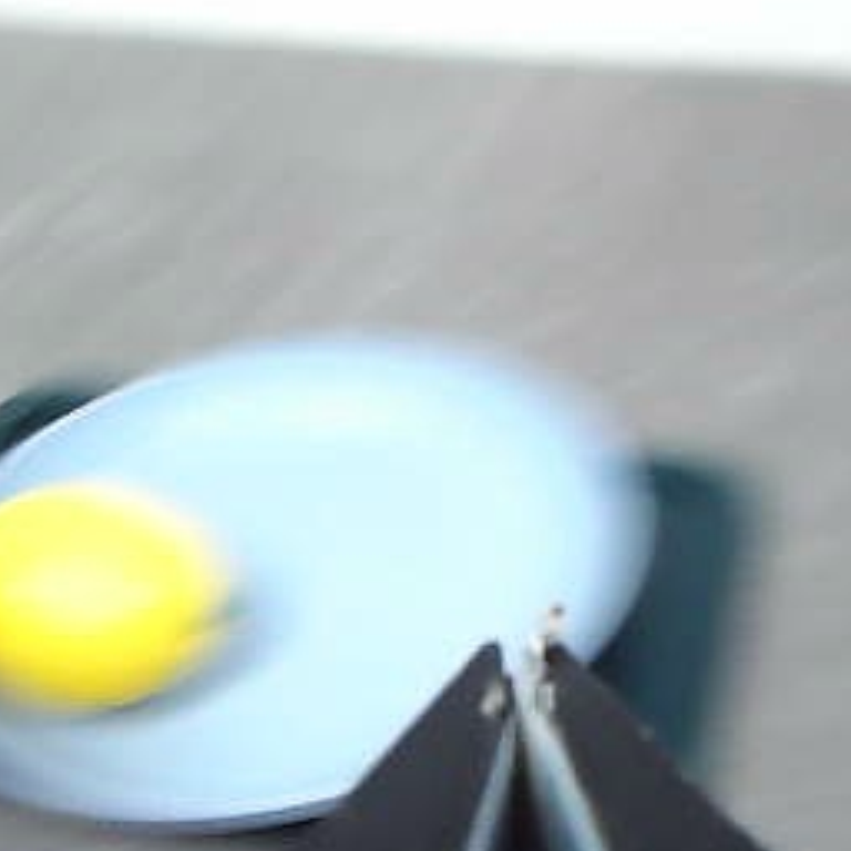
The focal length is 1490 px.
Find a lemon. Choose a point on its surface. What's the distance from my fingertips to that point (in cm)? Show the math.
Where the fingertips would meet: pixel (520, 680), depth ~ 13.4 cm
Lemon: pixel (78, 596), depth ~ 37.3 cm
Ahead = object depth - fingertip depth = 37.3 - 13.4 = 23.9 cm
Right of the fingertips ~ -11.0 cm
Down from the fingertips ~ 2.5 cm
Straight-line distance = sqrt(ahead**2 + right**2 + down**2) = sqrt(23.9**2 + (-11.0)**2 + 2.5**2) = 26.4 cm
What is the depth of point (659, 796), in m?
0.10
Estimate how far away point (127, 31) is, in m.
0.80
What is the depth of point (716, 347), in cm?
54.9
